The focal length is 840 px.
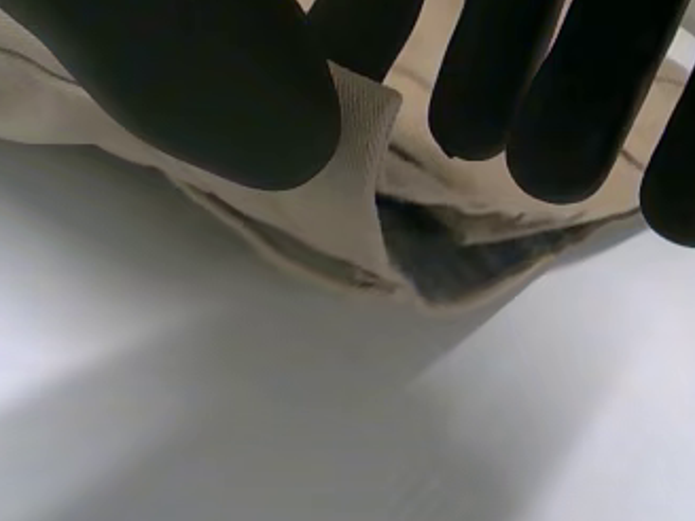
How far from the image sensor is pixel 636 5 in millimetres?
121

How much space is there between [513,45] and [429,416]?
0.326 ft

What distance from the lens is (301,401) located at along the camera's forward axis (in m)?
0.19

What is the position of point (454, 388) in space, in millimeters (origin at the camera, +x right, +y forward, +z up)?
(28, 214, -33)

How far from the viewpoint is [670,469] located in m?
0.22

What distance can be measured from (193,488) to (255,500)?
0.01m

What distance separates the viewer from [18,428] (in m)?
0.16

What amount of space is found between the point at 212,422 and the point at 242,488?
16mm

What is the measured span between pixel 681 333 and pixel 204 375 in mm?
173

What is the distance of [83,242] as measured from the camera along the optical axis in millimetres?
198

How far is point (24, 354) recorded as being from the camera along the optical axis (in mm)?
173

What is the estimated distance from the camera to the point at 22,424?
0.16 meters

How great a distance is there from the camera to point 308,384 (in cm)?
19.5

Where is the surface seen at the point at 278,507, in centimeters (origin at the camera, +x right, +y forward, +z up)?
(-1.3, 17.1, -4.9)

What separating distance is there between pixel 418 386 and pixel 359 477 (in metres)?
0.03

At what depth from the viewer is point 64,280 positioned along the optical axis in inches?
7.44

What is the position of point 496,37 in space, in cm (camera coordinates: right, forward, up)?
(2.5, 13.8, 3.8)

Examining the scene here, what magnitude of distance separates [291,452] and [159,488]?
2.9 cm
